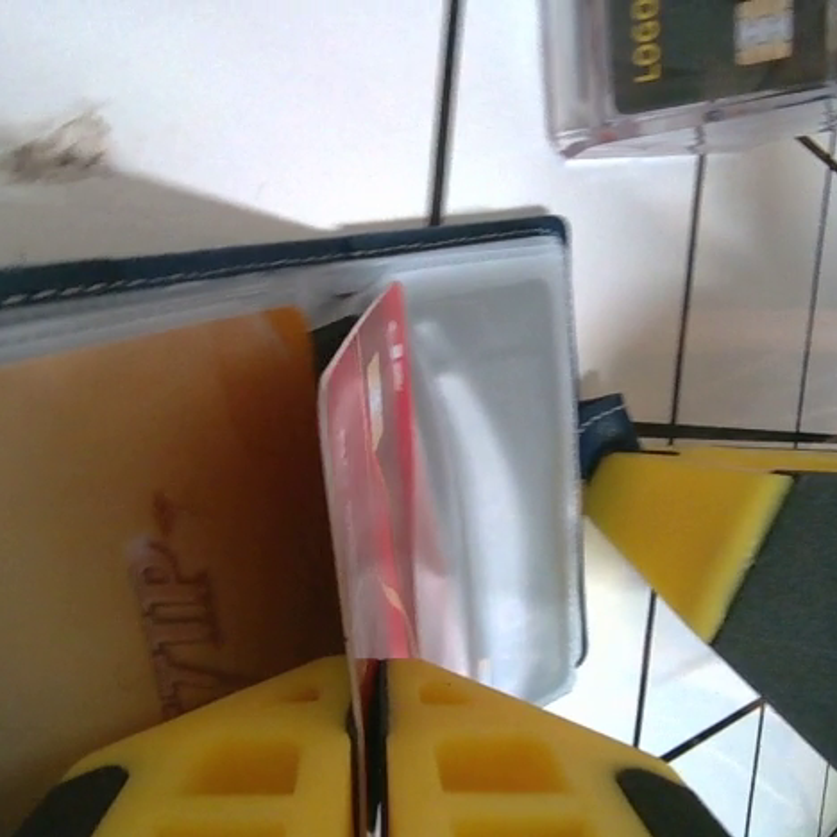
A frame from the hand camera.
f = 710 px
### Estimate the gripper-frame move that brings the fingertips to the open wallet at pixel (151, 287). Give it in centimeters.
left: 2.7, then up: 5.0, then forward: 1.6

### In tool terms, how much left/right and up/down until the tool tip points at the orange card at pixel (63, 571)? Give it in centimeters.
left: 3.5, then up: 2.3

